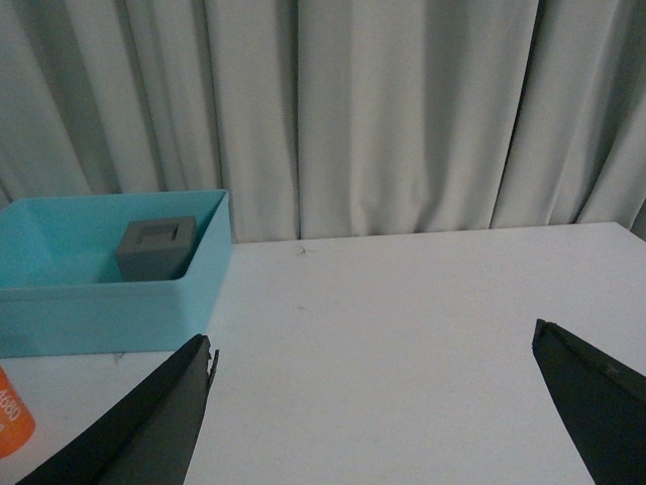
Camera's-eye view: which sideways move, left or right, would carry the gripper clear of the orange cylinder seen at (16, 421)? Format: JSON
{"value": "right"}
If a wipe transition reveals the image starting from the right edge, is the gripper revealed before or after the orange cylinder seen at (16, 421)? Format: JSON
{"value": "before"}
